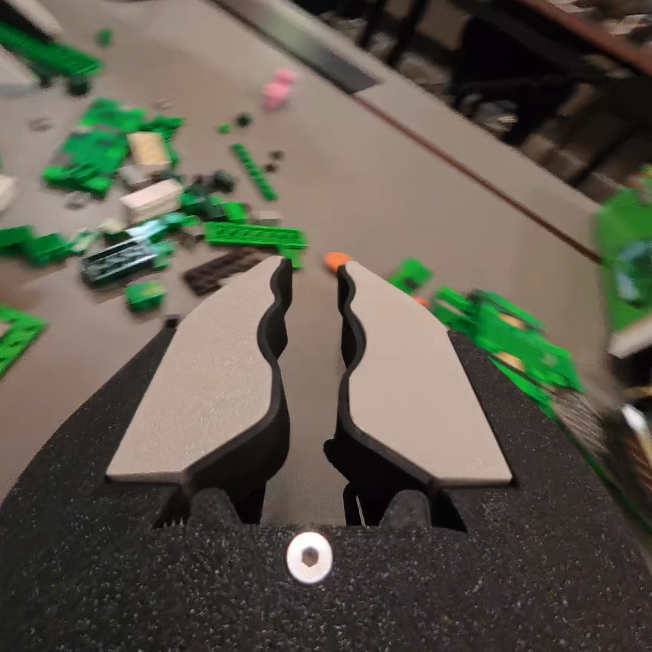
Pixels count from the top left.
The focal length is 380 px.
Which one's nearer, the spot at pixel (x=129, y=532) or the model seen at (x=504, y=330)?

the spot at pixel (x=129, y=532)

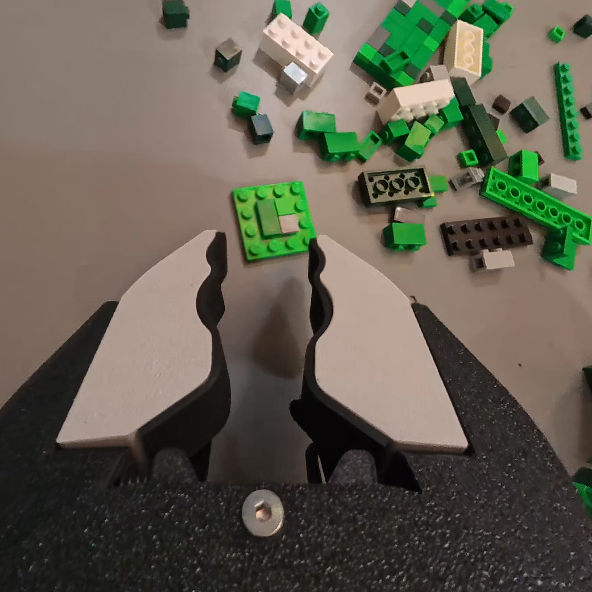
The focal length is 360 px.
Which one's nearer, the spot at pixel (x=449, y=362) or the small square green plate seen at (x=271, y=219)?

the spot at pixel (x=449, y=362)

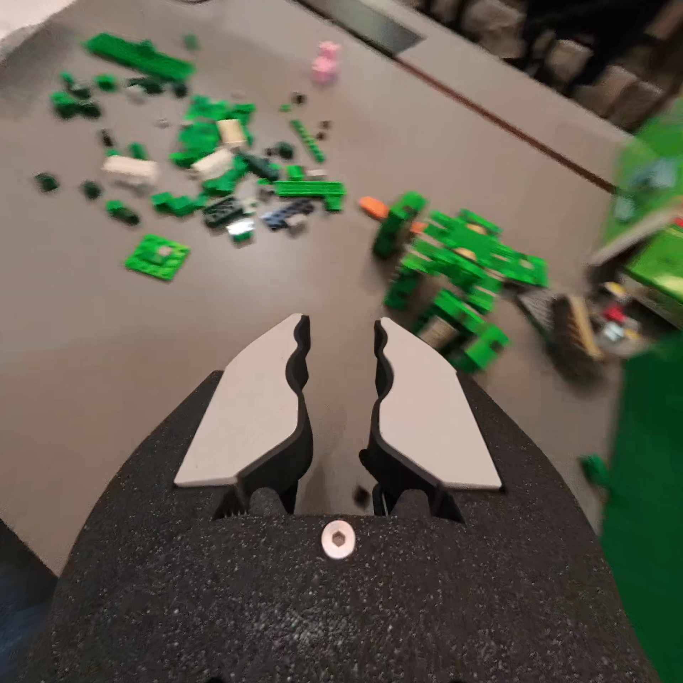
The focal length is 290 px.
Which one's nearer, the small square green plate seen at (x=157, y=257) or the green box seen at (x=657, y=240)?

the small square green plate

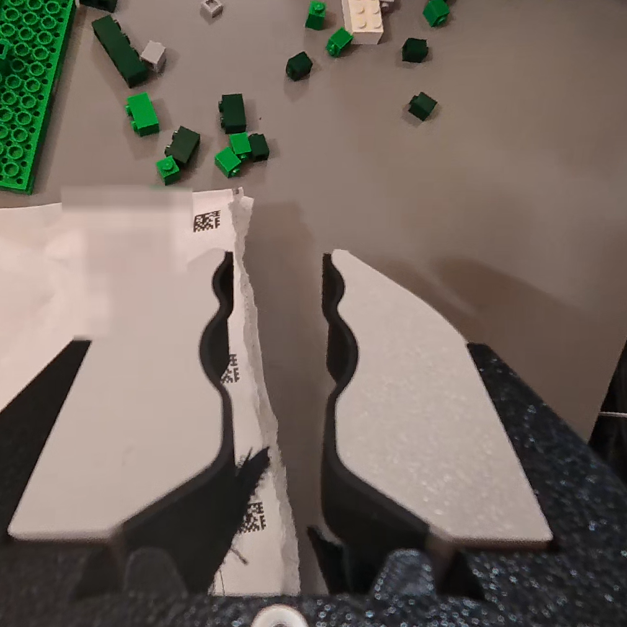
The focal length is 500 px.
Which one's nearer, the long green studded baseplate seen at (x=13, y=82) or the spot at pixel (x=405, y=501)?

the spot at pixel (x=405, y=501)

